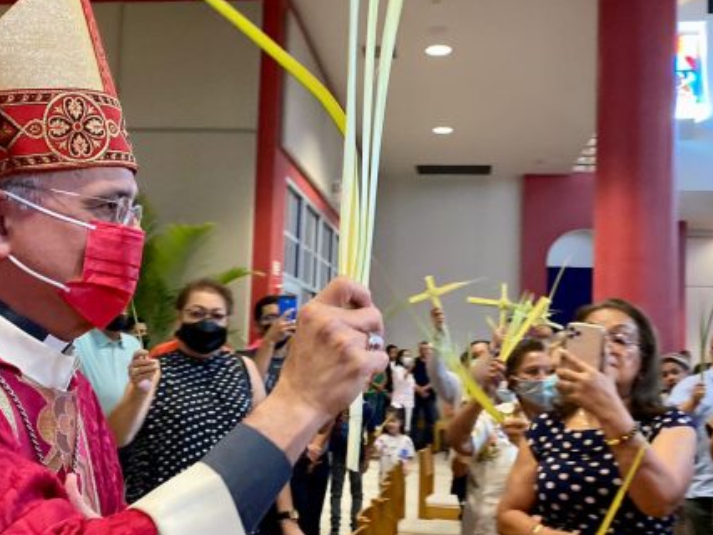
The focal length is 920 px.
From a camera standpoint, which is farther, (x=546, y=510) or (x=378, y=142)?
(x=546, y=510)

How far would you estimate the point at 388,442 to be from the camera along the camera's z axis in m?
6.54

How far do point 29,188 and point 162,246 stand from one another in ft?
18.2

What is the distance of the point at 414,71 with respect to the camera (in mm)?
9400

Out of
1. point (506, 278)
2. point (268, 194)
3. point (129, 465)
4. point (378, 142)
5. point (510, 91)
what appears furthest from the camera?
point (506, 278)

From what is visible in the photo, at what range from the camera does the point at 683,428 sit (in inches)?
86.7

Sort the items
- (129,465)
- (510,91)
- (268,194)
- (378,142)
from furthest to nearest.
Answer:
1. (510,91)
2. (268,194)
3. (129,465)
4. (378,142)

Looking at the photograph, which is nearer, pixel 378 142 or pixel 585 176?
pixel 378 142

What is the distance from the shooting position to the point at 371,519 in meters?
3.40

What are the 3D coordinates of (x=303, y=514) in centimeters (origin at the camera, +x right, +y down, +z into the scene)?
(-27, 126, 466)

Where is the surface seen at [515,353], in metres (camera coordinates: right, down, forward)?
(0.68, 0.37, 3.96)

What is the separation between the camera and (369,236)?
1054mm

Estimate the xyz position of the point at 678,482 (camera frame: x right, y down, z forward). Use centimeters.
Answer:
(71, 47, 204)

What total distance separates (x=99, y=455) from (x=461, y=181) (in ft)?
45.7

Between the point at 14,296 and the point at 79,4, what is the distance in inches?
15.7

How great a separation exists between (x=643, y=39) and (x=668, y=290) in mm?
1730

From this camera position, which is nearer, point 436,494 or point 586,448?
point 586,448

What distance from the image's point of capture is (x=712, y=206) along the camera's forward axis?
15012 mm

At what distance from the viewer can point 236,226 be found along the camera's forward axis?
7.20m

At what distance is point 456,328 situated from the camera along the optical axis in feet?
47.3

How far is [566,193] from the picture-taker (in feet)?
47.9

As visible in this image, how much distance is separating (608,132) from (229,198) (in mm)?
2885

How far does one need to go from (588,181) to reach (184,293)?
40.4ft
